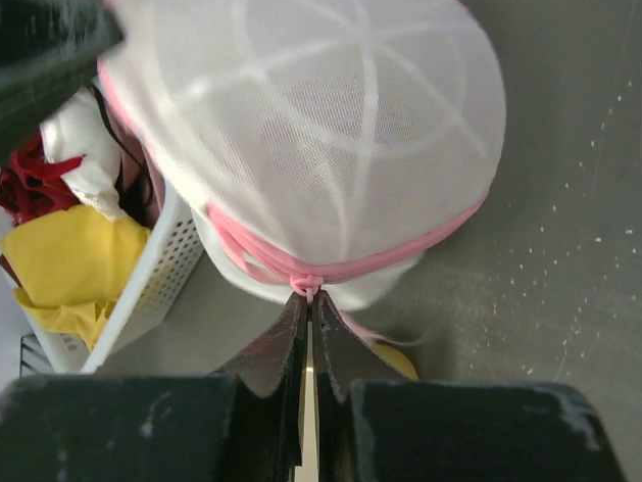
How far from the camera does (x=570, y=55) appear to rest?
0.811ft

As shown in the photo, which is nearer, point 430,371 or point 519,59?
point 519,59

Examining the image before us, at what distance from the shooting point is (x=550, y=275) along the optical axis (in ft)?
0.84

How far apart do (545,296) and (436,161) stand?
17.0cm

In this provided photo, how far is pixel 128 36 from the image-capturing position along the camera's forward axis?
4.96 inches

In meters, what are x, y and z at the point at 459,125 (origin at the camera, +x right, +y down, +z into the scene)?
(0.051, -0.043, 0.147)

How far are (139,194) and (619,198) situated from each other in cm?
41.7

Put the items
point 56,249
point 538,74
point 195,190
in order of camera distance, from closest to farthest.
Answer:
point 195,190 < point 538,74 < point 56,249

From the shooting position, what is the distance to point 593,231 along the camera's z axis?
0.24 metres

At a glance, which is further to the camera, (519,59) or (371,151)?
(519,59)

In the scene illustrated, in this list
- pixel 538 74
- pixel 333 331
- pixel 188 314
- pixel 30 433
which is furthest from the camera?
pixel 188 314

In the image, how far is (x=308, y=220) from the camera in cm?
13.1

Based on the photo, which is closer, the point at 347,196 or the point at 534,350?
the point at 347,196

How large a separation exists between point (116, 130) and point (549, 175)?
0.35 m

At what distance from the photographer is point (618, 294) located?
23.8 centimetres

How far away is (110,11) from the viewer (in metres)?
0.12

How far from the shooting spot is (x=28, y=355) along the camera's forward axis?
65.5cm

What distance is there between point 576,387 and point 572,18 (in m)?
0.23

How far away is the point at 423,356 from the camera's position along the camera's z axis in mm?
304

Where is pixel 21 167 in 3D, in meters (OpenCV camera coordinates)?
(-0.241, -0.059, 0.319)

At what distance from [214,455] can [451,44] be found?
0.536 ft

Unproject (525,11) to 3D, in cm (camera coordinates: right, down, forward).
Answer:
(13.4, -15.0, 26.0)

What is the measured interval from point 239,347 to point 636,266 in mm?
332
